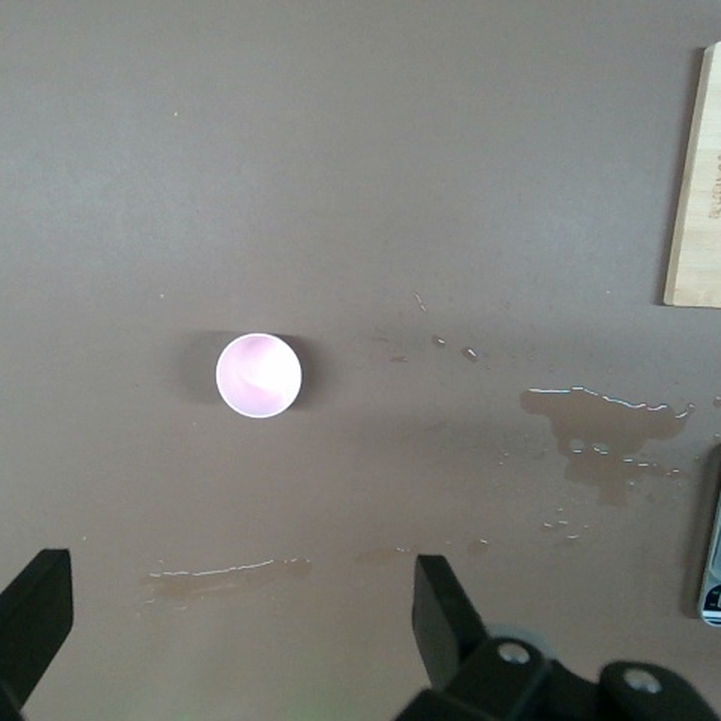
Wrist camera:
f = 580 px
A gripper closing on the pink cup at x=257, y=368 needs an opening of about 8 cm.
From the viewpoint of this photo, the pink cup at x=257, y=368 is 58 cm away.
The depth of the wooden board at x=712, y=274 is 57 cm.
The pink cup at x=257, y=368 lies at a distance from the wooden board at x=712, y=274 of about 46 cm.
